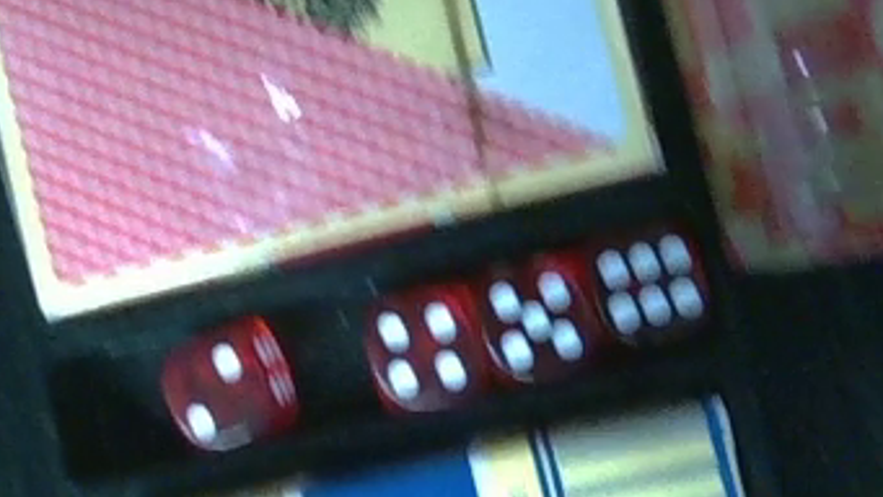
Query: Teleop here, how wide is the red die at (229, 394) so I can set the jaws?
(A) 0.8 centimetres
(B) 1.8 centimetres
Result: B
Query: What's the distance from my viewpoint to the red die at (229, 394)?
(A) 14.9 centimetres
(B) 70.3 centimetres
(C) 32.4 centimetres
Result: A
